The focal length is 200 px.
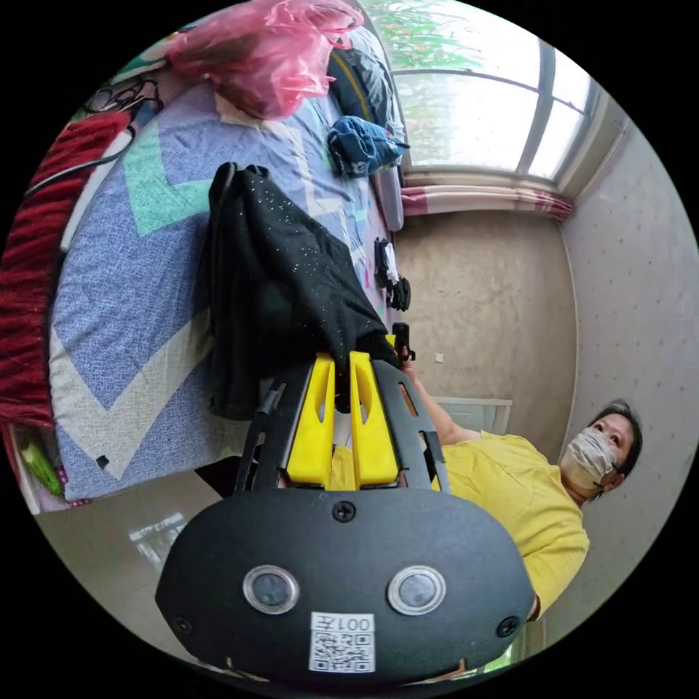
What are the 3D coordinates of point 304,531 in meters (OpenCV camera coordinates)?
(-0.012, 0.046, 0.041)

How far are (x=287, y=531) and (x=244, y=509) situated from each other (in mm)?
14

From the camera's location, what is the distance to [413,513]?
0.149 ft

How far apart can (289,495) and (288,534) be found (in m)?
0.01

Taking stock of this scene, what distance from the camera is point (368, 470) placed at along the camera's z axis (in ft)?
0.21

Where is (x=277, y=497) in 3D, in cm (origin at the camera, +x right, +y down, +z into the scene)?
(-2.1, 4.1, 4.9)

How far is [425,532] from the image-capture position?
4.1 cm

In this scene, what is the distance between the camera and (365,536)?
0.134 ft

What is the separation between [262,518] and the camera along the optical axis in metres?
0.04

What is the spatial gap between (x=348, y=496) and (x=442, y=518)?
2.8 cm

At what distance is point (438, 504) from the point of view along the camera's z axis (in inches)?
1.86

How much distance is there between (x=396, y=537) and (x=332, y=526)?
0.057ft

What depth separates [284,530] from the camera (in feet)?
0.13

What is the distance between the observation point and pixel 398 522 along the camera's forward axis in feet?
0.14
